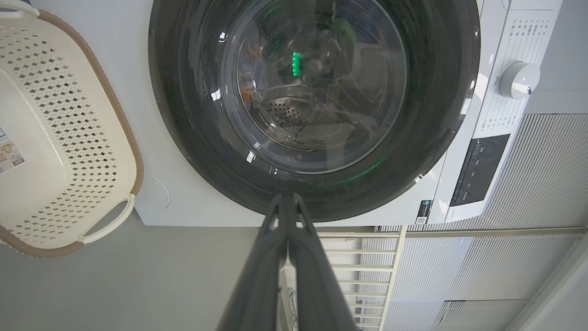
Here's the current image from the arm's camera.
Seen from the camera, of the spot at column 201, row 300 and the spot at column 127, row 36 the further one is the spot at column 201, row 300.
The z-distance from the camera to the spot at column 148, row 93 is 38.0 cm.
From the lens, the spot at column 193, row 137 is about 37.5 cm away.
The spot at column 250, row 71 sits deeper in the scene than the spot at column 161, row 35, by 7.6 cm.
